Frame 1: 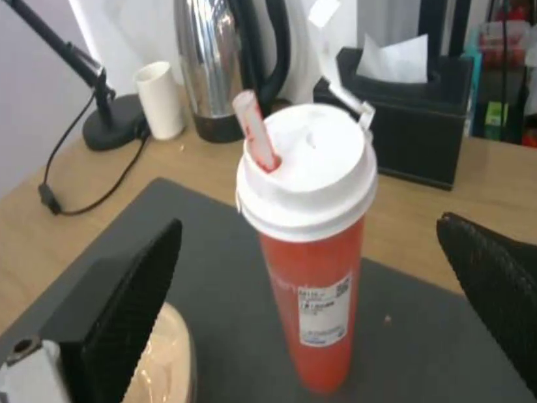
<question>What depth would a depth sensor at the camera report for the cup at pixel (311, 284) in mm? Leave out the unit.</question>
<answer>204</answer>
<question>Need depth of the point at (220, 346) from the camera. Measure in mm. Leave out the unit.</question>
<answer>346</answer>
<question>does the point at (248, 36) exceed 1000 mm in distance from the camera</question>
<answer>no</answer>
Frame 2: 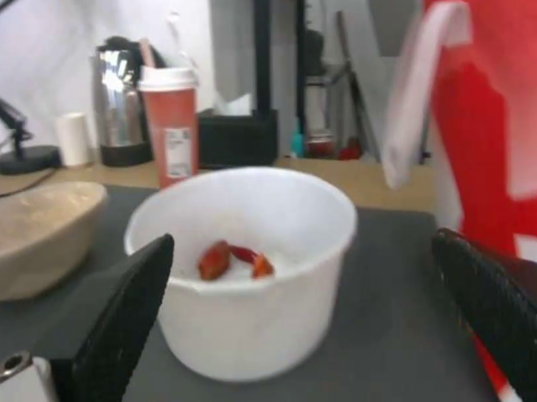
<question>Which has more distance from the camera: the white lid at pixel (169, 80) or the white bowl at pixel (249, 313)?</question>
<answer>white lid</answer>
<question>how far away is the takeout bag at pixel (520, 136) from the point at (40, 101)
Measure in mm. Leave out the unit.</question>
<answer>1256</answer>
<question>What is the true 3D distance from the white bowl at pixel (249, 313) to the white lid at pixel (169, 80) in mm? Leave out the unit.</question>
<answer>324</answer>
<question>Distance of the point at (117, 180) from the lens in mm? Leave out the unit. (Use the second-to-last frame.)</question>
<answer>581</answer>
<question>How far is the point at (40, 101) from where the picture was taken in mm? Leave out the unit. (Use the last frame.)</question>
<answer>1050</answer>
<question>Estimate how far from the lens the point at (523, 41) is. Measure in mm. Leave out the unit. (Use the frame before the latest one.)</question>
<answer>789</answer>
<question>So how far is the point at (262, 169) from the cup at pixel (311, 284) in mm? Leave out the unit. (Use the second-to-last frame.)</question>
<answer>66</answer>
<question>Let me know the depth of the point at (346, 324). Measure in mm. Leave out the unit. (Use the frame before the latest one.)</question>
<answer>244</answer>
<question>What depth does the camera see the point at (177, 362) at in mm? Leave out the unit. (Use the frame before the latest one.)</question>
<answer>271</answer>
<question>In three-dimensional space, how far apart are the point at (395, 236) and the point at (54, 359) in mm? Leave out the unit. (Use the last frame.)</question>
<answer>492</answer>
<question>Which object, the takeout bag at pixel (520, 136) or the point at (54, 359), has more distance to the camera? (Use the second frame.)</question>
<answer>takeout bag at pixel (520, 136)</answer>
